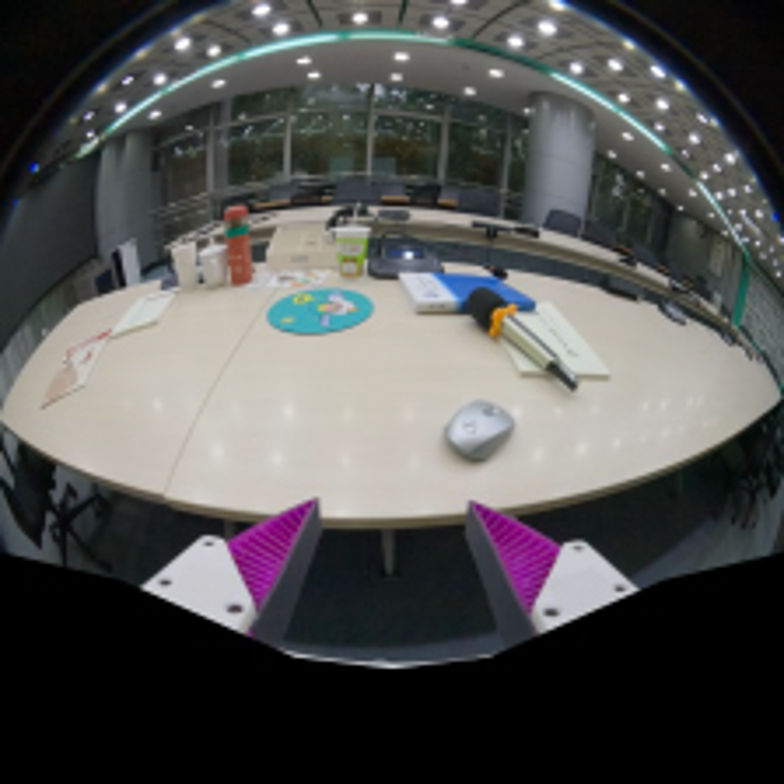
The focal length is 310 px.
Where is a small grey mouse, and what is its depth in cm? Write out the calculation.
Pixel: (477, 428)
Edges: (461, 410), (498, 447)
Span in the image = sqrt((498 - 461)**2 + (447 - 410)**2) = 52 px
Real span ~ 6.0 cm
Distance = focal length * real span / span in the image = 310 * 6.0 / 52 = 35.8 cm
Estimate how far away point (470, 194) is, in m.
2.862
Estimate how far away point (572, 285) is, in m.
0.957
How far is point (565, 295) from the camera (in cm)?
83.1
